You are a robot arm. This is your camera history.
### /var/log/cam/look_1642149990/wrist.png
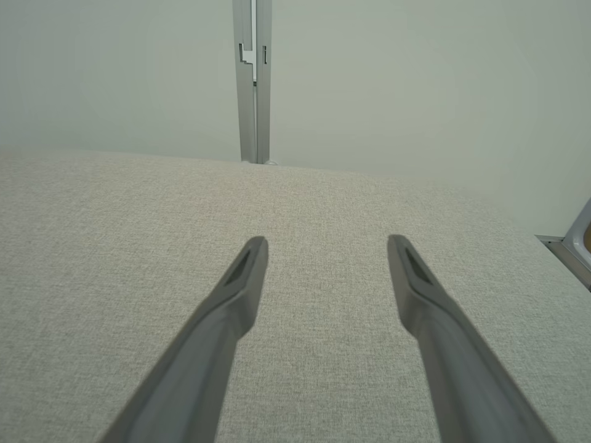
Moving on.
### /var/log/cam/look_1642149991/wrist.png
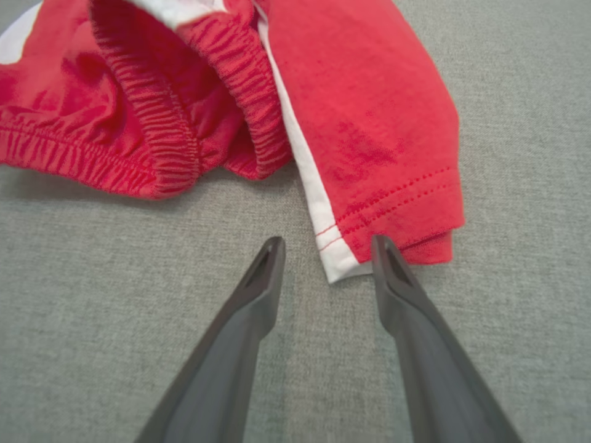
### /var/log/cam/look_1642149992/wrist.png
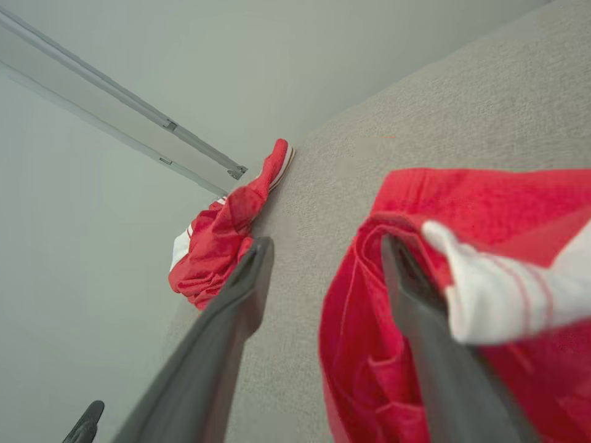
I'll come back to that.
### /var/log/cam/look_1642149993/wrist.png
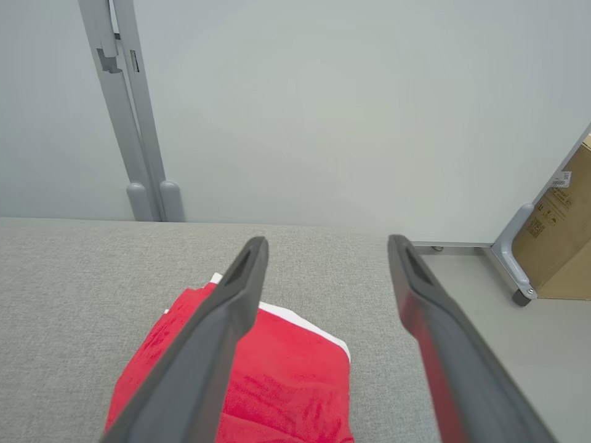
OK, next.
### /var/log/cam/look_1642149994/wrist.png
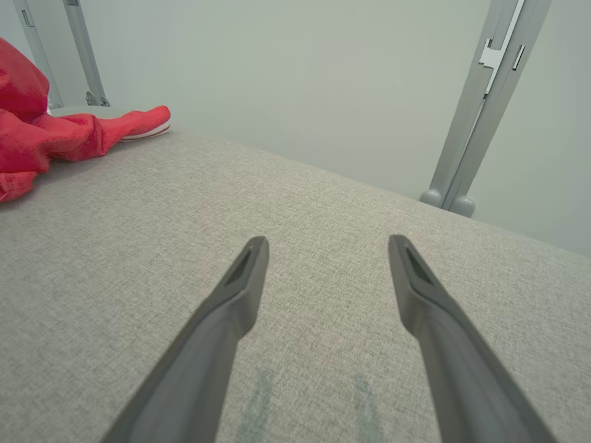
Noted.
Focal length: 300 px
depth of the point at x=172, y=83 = 69.9cm
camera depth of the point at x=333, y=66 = 50.8cm
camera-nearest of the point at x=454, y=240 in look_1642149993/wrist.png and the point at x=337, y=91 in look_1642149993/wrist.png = The point at x=337, y=91 in look_1642149993/wrist.png
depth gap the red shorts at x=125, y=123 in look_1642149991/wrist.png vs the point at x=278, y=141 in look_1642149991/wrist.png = 2.2cm
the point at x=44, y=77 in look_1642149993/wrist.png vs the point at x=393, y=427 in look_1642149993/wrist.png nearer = The point at x=393, y=427 in look_1642149993/wrist.png
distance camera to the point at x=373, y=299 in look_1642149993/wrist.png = 31.7cm
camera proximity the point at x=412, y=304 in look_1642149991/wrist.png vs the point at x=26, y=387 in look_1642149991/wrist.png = The point at x=412, y=304 in look_1642149991/wrist.png
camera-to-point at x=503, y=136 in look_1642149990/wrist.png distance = 67.0cm
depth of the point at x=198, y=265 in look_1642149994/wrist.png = 18.2cm
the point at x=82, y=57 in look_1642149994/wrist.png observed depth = 73.8cm
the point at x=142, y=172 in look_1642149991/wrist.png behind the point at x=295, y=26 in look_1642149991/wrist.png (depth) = 2.6cm
